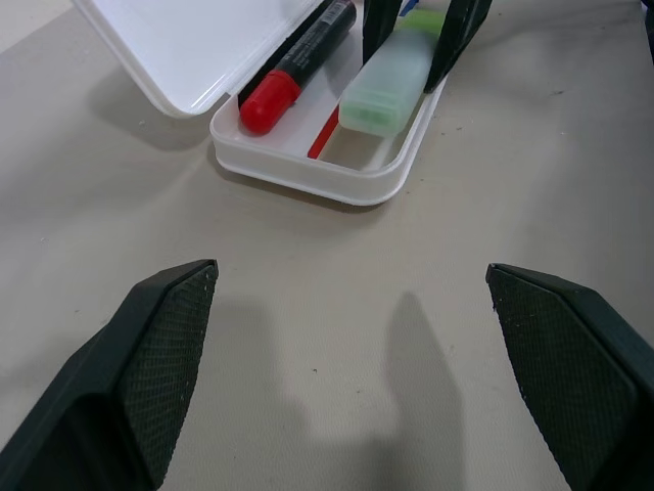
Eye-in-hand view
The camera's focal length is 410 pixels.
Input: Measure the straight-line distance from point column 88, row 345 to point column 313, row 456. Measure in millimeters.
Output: 76 millimeters
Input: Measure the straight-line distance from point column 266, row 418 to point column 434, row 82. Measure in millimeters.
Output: 149 millimeters
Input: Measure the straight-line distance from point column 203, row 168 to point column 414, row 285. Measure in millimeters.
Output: 110 millimeters
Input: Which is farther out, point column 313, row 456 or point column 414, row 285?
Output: point column 414, row 285
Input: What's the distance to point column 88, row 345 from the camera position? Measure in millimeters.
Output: 64 millimeters
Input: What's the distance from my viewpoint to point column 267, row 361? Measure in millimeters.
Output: 131 millimeters
